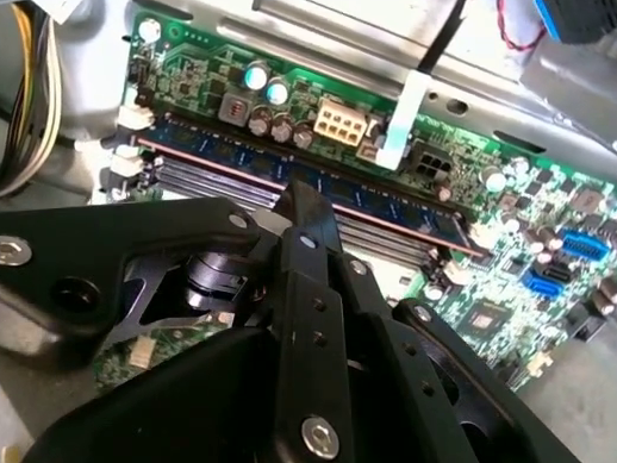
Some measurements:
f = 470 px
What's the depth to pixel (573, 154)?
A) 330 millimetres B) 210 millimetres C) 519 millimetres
B

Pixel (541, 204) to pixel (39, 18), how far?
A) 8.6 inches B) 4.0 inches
A

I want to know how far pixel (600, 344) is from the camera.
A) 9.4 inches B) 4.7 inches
A

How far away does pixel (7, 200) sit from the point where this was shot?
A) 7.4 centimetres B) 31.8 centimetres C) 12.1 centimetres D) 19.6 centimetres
D

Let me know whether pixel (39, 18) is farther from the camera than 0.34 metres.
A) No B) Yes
A

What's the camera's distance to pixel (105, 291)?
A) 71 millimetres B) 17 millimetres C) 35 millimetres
A

